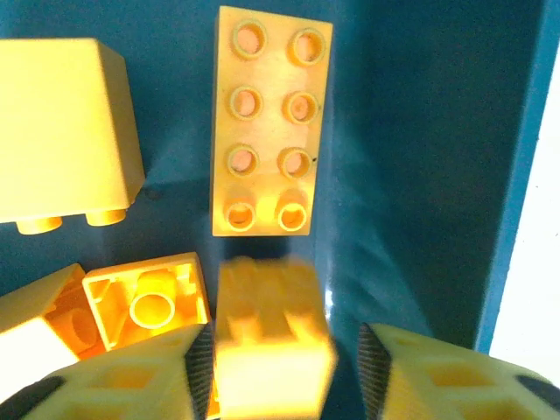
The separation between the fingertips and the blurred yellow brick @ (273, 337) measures 0.4 in.
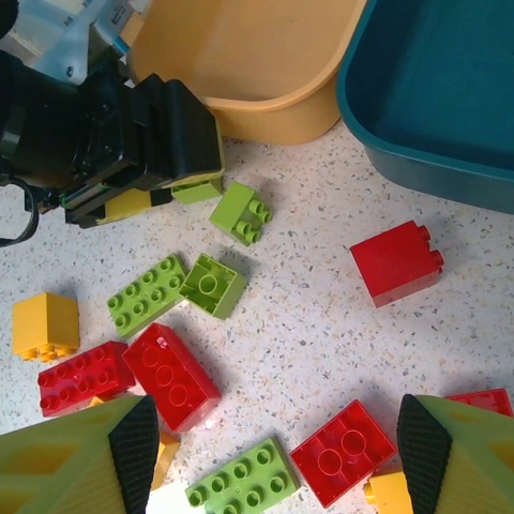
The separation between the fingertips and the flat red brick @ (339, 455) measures 5.7 in.
